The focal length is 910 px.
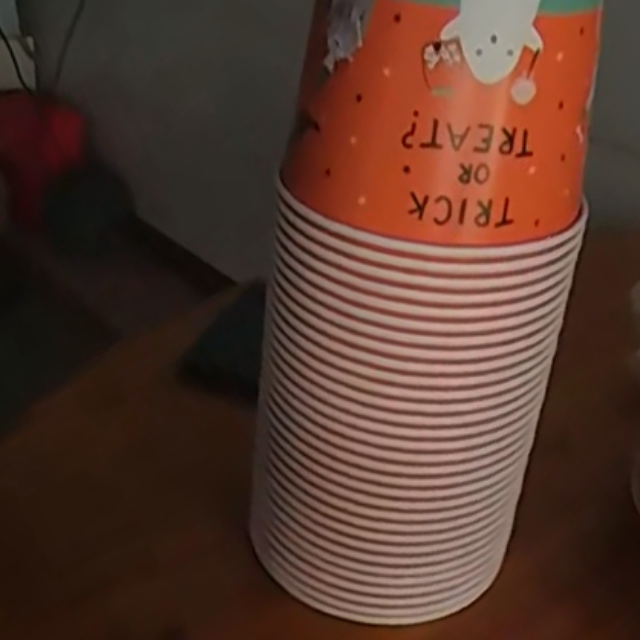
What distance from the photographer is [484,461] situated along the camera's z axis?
52.0cm

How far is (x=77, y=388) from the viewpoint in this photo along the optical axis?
0.755 m

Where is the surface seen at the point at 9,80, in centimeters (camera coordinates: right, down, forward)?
(-84.5, -65.4, 245.9)

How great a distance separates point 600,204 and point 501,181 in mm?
522

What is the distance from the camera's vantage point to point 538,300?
0.472m

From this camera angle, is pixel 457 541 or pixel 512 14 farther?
pixel 457 541

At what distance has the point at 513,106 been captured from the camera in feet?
1.268

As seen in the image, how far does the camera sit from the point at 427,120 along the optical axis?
0.386 meters

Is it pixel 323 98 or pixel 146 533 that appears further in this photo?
pixel 146 533

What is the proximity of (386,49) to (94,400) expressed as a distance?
0.467 metres

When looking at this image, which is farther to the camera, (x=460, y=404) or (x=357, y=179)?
(x=460, y=404)

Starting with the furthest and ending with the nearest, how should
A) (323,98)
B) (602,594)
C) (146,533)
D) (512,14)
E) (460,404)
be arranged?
1. (146,533)
2. (602,594)
3. (460,404)
4. (323,98)
5. (512,14)

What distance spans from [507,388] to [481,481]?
0.062 metres

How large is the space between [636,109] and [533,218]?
0.613 m

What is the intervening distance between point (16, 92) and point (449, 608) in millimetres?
2278

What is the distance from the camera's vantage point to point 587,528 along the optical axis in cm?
63.5

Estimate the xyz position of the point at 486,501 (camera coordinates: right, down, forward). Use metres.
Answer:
(0.096, 0.105, 0.532)

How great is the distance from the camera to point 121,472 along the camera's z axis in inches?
31.99

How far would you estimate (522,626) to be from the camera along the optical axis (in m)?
0.537

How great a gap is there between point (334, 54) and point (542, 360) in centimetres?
20.8

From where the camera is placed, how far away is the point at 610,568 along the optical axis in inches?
23.66

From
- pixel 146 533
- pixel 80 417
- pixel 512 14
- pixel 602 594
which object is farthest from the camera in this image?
pixel 146 533

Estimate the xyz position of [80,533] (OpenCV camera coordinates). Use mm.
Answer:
(-227, 202, 876)
